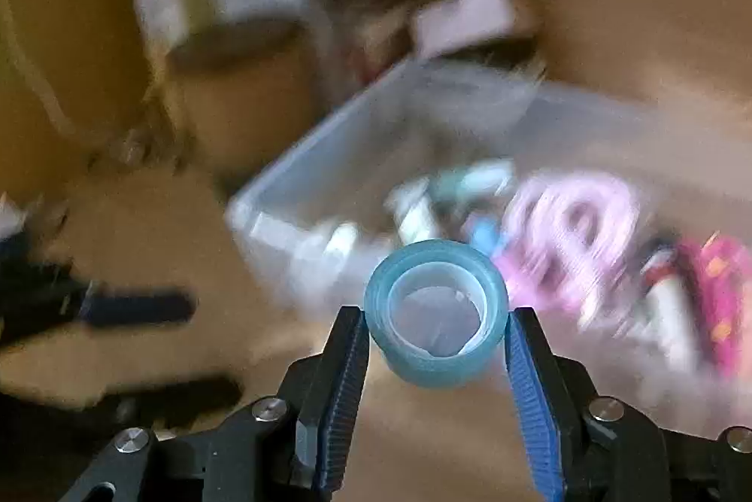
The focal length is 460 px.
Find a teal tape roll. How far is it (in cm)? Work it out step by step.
Location: (439, 280)
Opposite edges: (403, 248), (476, 377)
Size in the image = √((476 − 403)² + (377 − 248)²) = 148 px
Physical size ≈ 3.9 cm
Distance = focal length × physical size / size in the image = 460 × 3.9 / 148 = 12.1 cm
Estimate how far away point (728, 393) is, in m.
0.119
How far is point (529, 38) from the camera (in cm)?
33.5
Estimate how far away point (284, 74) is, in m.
0.260
